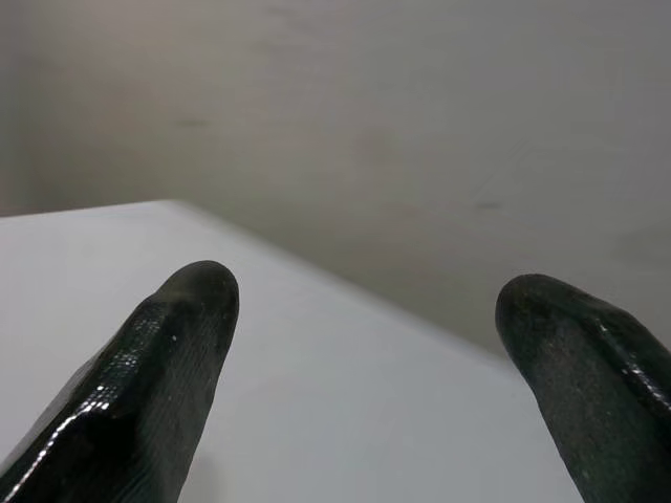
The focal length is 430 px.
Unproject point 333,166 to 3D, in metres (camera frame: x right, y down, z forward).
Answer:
(-0.011, -0.141, 0.740)

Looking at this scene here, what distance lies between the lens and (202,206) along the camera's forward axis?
33.79 inches

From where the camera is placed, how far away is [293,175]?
29.79 inches

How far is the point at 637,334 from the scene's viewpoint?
6.9cm

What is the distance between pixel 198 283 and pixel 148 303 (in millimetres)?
13

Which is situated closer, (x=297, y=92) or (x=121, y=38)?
(x=297, y=92)

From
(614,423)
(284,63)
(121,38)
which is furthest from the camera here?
(121,38)

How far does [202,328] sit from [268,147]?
2.361 feet

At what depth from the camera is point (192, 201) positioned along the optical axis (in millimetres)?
876

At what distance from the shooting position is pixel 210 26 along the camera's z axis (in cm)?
78.1

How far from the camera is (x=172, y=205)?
0.756 meters

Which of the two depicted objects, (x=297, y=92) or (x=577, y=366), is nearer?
(x=577, y=366)

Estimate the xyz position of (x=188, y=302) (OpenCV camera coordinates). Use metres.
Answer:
(-0.027, 0.010, 0.076)

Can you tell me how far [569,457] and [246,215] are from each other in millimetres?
763

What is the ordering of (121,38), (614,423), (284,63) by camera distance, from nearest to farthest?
(614,423) → (284,63) → (121,38)

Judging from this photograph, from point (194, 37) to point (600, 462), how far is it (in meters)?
0.905

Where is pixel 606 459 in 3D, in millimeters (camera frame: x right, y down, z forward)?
(42, 33, 67)

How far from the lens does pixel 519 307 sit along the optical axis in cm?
9.2

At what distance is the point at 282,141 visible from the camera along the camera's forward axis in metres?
0.754

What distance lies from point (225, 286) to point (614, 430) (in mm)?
75

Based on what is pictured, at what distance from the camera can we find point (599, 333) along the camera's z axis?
70 millimetres
